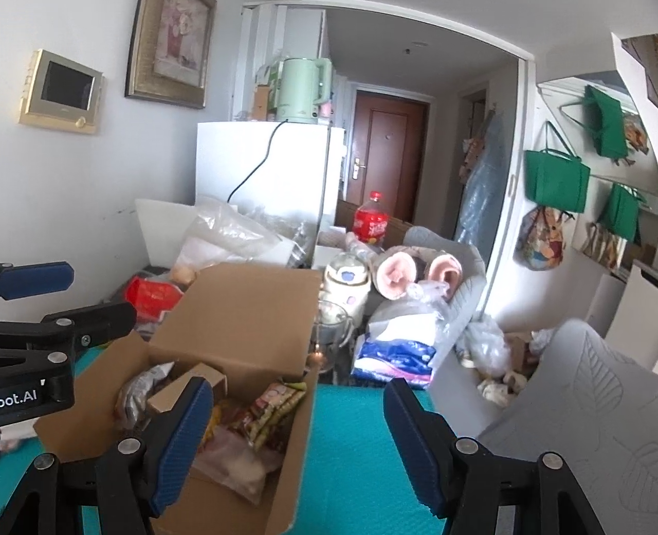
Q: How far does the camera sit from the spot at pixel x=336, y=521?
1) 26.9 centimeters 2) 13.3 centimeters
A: 1)
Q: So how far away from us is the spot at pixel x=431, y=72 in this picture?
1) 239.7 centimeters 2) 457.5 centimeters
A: 1)
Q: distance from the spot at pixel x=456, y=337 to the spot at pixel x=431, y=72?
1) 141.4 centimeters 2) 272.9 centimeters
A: 2)
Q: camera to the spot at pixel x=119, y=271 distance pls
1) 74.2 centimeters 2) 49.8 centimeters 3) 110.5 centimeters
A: 1)
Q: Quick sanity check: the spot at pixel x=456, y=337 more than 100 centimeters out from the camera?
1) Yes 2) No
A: 2)
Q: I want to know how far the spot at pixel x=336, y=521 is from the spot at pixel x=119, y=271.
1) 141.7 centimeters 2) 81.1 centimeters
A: 2)
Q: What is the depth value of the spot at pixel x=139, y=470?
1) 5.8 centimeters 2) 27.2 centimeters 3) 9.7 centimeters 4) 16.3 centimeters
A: 1)
